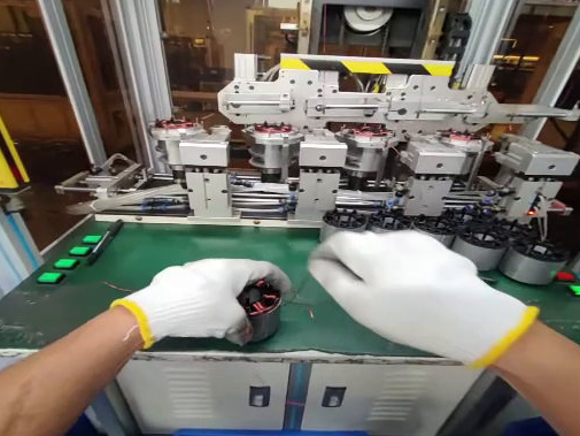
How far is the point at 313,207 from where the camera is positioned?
52.6 cm

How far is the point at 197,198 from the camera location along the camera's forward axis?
1.695 feet

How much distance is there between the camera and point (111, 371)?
0.245 meters

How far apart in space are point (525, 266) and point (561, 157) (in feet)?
0.643

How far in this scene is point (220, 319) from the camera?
0.273m

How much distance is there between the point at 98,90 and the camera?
293.0 centimetres

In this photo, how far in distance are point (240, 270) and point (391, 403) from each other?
76.6 cm

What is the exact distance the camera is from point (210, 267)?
11.62 inches

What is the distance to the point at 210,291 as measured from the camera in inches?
10.84

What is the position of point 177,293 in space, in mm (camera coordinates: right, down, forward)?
(-85, 76, 271)

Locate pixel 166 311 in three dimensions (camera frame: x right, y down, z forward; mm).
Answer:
(-91, 91, 263)

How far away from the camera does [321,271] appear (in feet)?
0.770

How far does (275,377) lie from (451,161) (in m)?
0.650

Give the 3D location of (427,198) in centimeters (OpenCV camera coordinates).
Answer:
(19.5, -3.7, 50.8)

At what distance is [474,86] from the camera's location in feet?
2.202

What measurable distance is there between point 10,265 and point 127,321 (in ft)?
1.355
